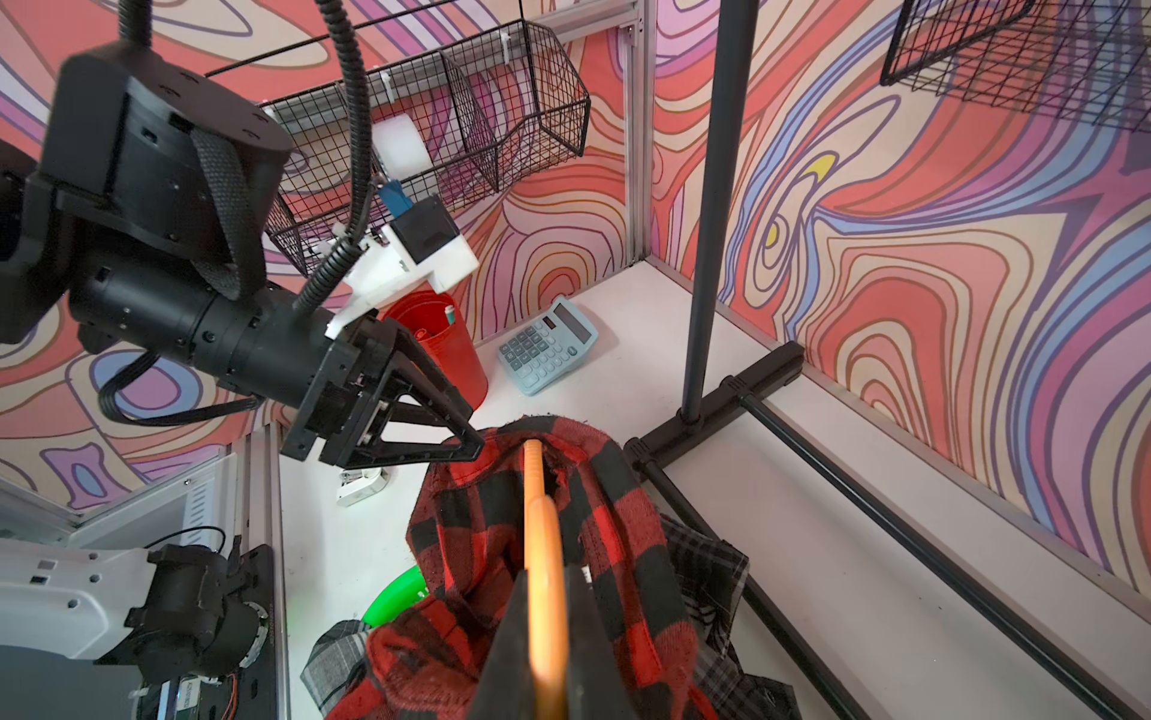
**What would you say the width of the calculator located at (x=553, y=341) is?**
Just about 5.8 in.

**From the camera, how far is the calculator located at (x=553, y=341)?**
Depth: 25.7 in.

